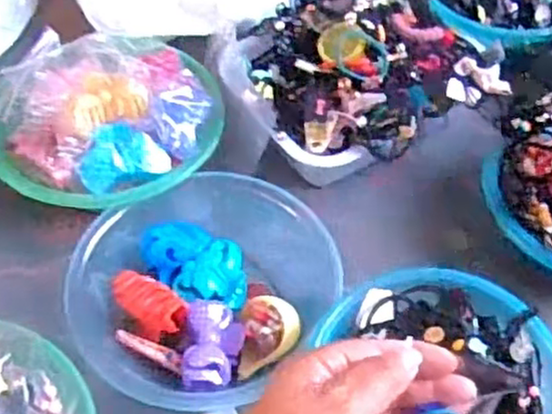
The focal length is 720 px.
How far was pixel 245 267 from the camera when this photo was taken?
0.736 m

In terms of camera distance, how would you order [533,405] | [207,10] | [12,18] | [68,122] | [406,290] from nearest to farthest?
[533,405], [406,290], [68,122], [207,10], [12,18]

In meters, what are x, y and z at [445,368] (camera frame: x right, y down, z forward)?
(0.086, 0.082, 0.359)

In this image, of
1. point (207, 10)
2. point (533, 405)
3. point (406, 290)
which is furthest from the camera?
point (207, 10)

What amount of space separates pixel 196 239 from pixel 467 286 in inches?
10.33

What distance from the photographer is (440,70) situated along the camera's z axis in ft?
2.547

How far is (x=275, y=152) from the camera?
763 mm

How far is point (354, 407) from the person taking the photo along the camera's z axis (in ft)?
0.992

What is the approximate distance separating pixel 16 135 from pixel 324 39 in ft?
1.073

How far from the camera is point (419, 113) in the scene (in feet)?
2.502

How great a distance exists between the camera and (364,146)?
753 mm

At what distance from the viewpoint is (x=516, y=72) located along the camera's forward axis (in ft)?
2.707

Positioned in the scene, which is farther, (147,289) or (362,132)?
(362,132)

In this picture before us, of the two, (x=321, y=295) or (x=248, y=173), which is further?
(x=248, y=173)

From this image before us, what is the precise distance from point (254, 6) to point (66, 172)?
33.3 cm

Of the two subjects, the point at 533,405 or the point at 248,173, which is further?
the point at 248,173

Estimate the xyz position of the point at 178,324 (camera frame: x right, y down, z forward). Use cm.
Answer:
(-8.6, 10.6, 65.8)

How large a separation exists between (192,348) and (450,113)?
37.1 centimetres

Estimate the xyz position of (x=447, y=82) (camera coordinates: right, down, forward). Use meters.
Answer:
(0.186, -0.135, 0.771)

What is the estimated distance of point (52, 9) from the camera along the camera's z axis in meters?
0.993

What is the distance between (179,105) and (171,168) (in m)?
0.065

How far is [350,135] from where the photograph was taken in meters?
0.749

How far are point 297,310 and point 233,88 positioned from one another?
0.258 metres
